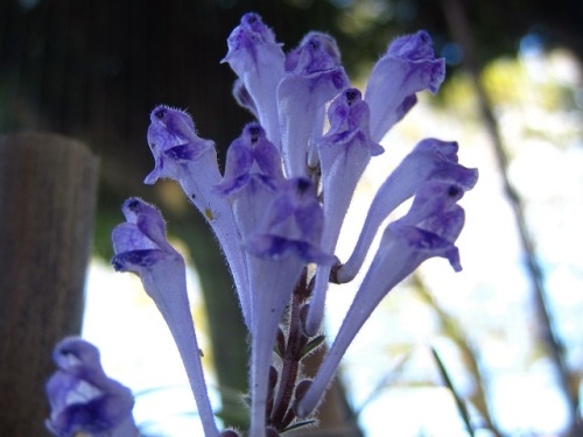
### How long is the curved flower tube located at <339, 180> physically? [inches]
0.8 in

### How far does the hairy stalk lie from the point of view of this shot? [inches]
3.6 in

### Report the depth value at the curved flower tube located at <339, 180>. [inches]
3.8 in

